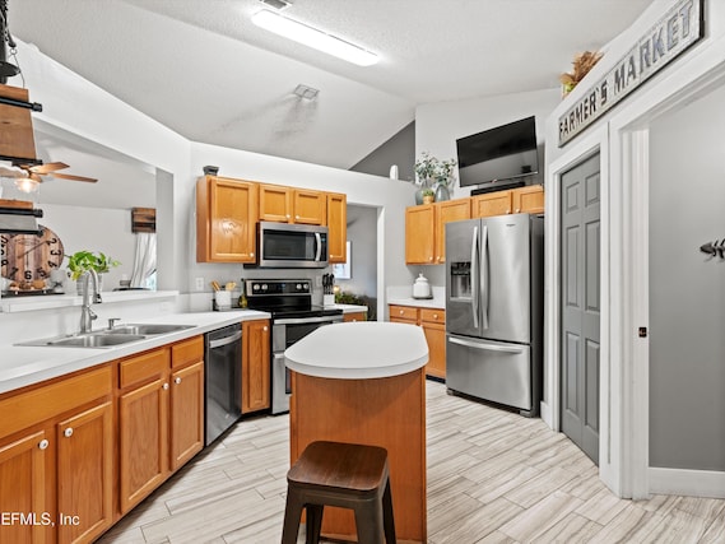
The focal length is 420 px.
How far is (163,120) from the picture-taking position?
4.50 metres

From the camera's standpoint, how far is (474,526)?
204cm

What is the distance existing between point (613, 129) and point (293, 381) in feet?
7.13

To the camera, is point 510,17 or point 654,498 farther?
point 510,17

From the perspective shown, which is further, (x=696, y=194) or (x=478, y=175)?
(x=478, y=175)

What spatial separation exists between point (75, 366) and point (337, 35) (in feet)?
10.7

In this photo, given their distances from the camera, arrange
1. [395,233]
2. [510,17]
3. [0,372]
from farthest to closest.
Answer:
[395,233] → [510,17] → [0,372]

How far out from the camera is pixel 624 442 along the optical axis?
232 cm

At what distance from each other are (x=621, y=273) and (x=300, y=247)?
8.85 feet

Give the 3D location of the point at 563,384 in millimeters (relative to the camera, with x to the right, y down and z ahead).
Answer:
(1513, 845, 3220)

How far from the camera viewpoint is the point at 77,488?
1651 mm

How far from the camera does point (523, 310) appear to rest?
11.9 ft

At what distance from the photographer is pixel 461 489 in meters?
2.39

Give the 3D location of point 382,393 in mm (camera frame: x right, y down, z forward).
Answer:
(85, 519, 1803)

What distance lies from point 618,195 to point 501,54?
2.28 meters

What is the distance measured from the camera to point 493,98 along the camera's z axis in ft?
16.3

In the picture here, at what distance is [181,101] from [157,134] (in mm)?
1169

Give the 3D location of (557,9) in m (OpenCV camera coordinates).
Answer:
(1.47, -1.99, 3.24)

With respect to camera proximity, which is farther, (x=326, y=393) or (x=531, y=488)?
(x=531, y=488)

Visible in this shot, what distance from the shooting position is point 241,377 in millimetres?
3335

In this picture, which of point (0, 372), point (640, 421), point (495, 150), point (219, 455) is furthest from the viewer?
point (495, 150)

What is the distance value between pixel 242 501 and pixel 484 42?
157 inches

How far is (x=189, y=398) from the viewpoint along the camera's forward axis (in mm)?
2567
